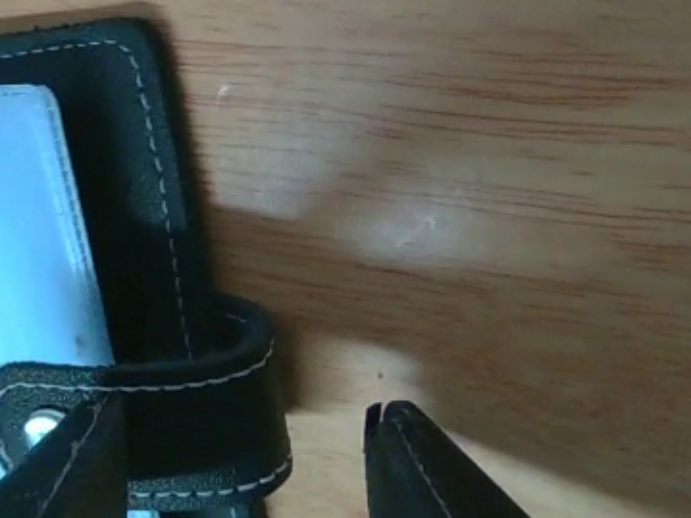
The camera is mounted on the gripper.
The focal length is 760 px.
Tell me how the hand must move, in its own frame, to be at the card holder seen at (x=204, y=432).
5 millimeters left, then 1 millimeter up, then 1 millimeter forward
